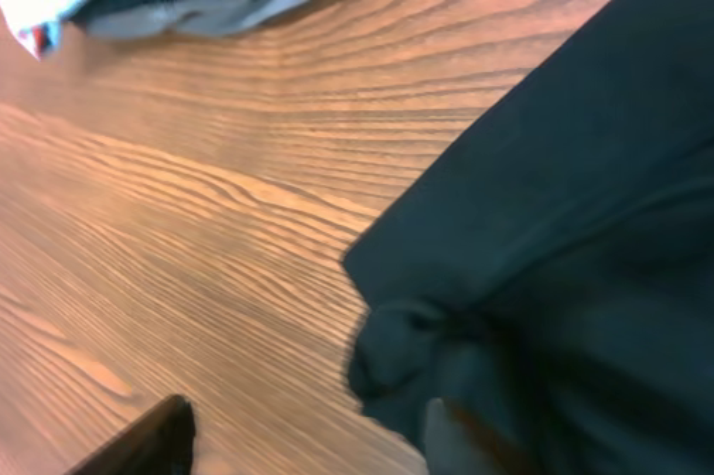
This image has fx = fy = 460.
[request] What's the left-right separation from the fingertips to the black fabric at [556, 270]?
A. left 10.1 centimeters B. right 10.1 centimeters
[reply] B.
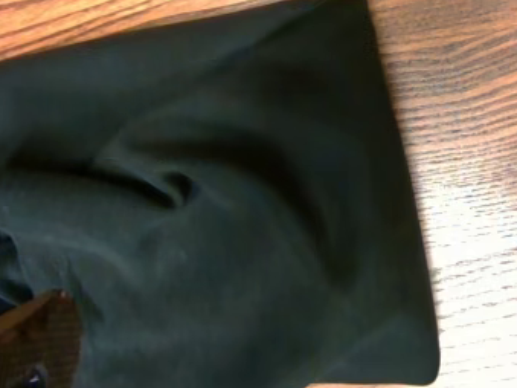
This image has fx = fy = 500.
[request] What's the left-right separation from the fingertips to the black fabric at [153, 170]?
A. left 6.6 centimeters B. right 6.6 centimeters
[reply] A.
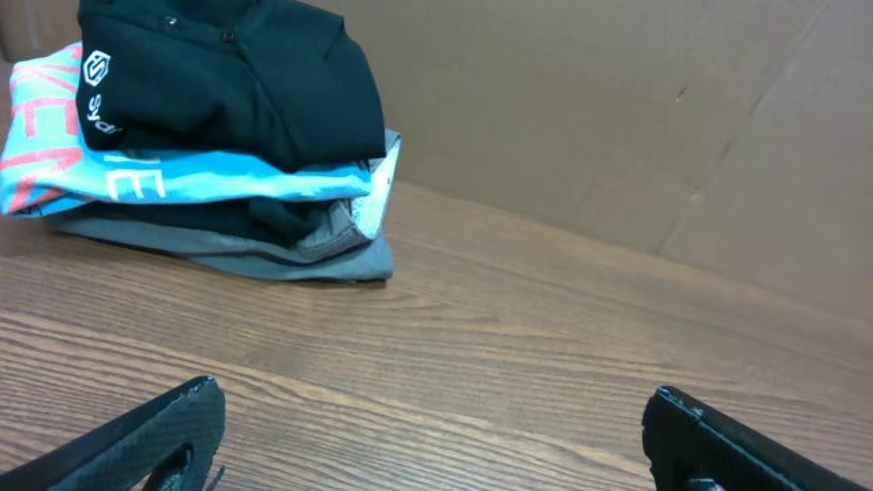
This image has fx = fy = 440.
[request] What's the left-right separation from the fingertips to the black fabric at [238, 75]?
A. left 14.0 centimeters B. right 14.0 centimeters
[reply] A.
